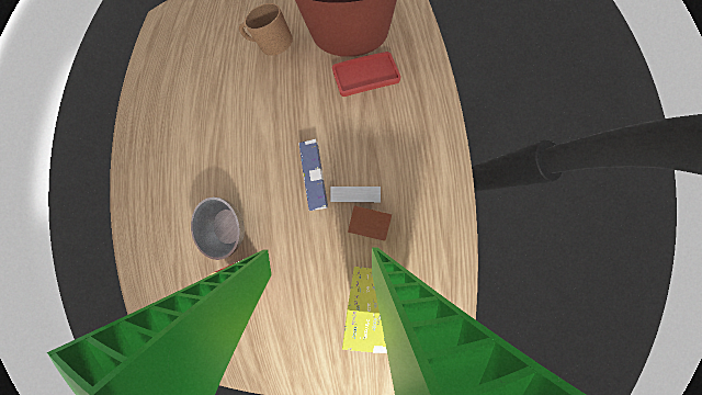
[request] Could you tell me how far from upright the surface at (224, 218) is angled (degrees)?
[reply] 90
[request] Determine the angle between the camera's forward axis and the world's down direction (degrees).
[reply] 3
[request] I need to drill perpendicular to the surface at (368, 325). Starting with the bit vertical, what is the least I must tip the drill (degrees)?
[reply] 0
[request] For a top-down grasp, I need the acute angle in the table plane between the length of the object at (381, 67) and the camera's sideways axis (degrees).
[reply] 16
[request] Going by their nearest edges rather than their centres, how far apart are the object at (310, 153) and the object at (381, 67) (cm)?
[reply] 9.8
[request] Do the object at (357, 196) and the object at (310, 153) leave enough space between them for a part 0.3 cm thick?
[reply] Yes.
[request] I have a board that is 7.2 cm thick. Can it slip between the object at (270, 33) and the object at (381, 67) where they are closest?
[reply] Yes.
